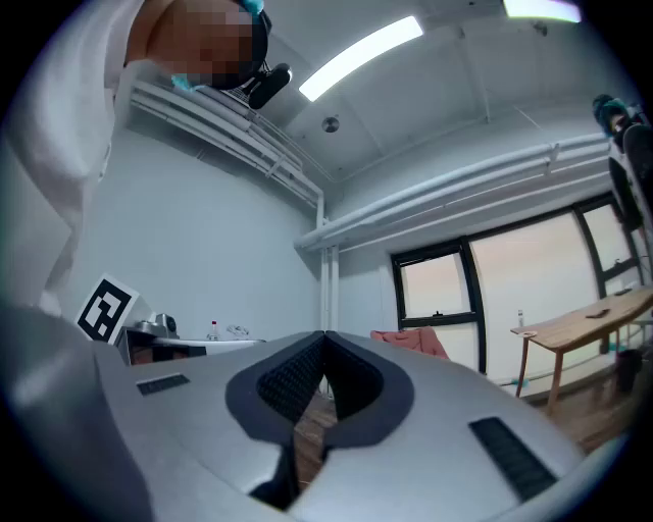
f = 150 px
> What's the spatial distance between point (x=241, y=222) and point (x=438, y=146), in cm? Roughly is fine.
258 cm
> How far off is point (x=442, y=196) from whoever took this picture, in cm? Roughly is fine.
I'd say 114 cm.
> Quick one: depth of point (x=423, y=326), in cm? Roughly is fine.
Approximately 148 cm.
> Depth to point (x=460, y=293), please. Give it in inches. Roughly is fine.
Estimated at 53 in.
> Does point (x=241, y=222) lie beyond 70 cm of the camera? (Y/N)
Y.
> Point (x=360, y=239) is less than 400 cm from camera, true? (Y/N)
Y.
